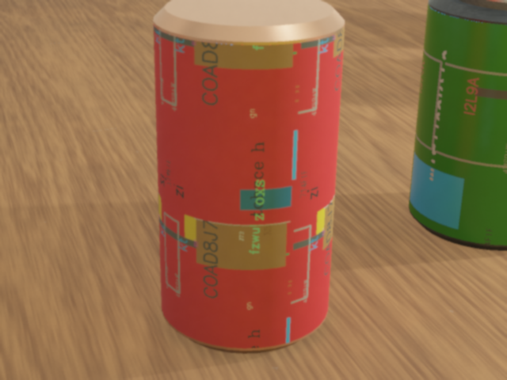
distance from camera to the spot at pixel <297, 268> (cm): 31.2
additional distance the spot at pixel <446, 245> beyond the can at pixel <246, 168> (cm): 11.8
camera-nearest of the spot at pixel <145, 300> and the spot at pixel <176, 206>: spot at pixel <176, 206>
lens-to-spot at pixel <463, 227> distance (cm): 40.0
